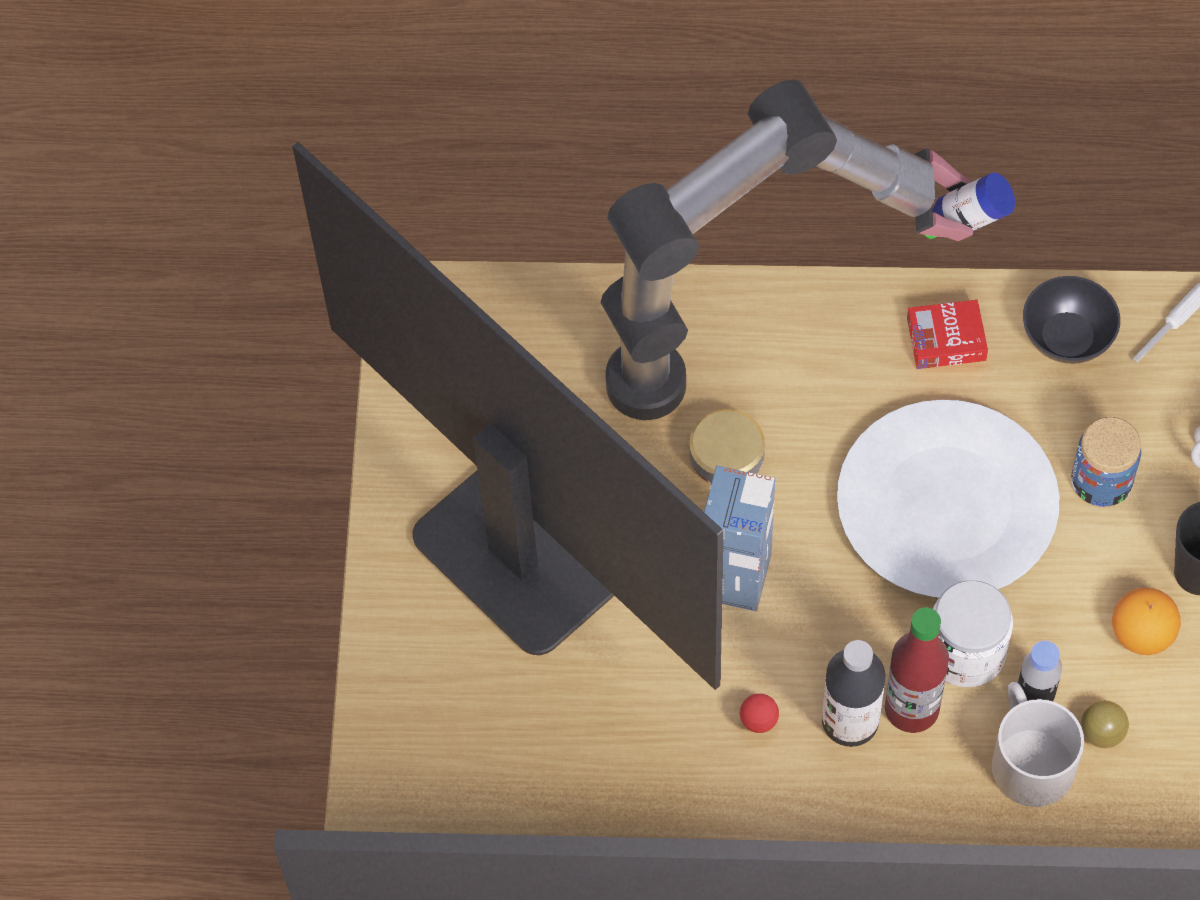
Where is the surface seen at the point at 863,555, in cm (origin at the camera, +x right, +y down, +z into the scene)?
(29.2, 11.7, 343.3)

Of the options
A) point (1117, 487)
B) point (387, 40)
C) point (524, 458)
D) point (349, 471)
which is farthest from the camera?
point (387, 40)

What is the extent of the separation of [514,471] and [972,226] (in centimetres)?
67.3

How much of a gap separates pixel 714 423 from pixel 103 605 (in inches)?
43.02

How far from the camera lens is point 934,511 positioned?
347.2 centimetres

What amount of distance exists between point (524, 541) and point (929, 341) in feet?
1.779

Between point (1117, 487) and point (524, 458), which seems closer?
point (524, 458)

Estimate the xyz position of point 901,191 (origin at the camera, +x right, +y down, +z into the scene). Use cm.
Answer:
(33.7, -28.9, 346.0)

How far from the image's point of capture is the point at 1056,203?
4446 millimetres

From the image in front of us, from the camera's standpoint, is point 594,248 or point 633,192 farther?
point 594,248

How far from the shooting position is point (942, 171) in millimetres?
3542

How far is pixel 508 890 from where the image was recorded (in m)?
3.104

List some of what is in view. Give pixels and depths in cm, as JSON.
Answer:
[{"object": "monitor", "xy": [529, 450], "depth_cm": 319.1}]

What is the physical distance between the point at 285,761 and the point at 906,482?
3.402 ft

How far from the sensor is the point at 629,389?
11.544ft

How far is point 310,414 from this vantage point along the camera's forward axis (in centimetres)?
432.2

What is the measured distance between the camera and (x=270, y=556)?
13.857ft

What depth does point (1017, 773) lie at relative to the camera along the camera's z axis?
10.660 feet
